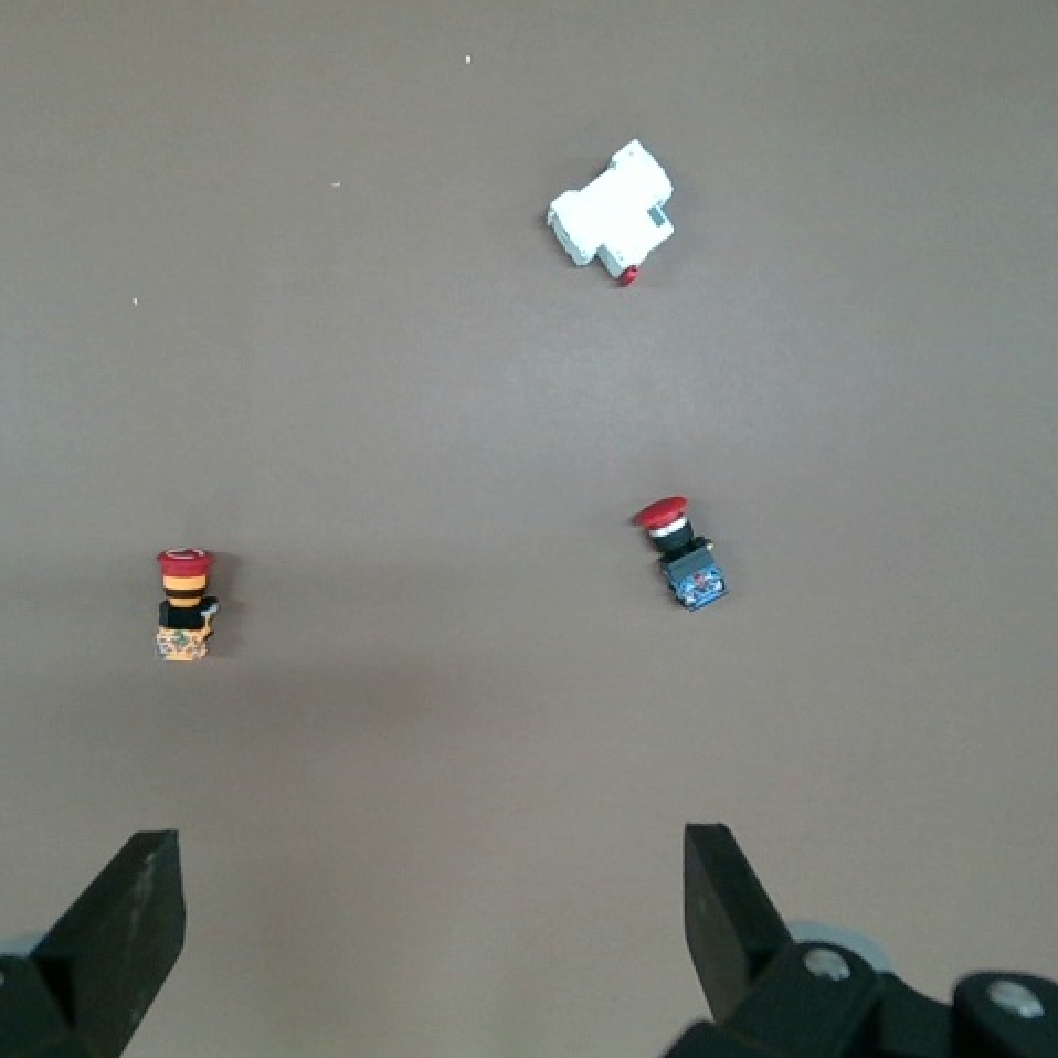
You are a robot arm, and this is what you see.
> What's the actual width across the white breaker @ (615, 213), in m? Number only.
0.083
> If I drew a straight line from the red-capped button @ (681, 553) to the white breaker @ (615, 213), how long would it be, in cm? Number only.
24.2
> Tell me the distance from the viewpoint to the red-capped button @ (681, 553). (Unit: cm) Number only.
62.0
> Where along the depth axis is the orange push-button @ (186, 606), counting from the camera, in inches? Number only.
24.0
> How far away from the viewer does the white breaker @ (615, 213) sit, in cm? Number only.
57.9
